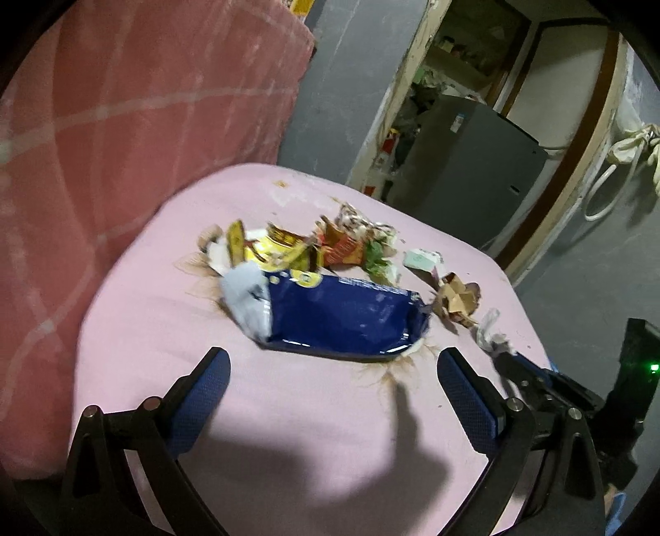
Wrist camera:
Distance of the blue snack bag at (342, 312) from camera < 20 centimetres? True or false? true
Is it the case that pixel (434, 80) lies farther from the camera than pixel (176, 178)? True or false? true
For this photo, is pixel (173, 184) or pixel (480, 407) closer to the camera? pixel (480, 407)
Check: pixel (139, 260) nearer than 35 centimetres to camera? True or false? true
